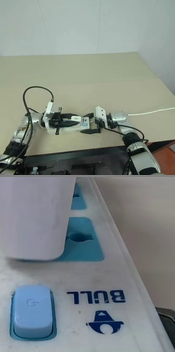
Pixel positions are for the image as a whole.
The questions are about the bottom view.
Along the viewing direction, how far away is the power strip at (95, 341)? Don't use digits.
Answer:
seven centimetres
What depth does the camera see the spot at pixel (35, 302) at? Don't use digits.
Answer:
seven centimetres
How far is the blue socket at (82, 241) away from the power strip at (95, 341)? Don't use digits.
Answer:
five centimetres
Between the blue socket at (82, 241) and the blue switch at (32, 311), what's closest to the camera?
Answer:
the blue switch
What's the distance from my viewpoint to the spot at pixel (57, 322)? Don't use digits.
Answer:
seven centimetres
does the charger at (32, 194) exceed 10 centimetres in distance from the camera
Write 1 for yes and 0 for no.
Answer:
0
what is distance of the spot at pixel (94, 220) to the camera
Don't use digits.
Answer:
twelve centimetres
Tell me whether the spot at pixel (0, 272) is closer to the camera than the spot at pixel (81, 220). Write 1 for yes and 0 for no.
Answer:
1
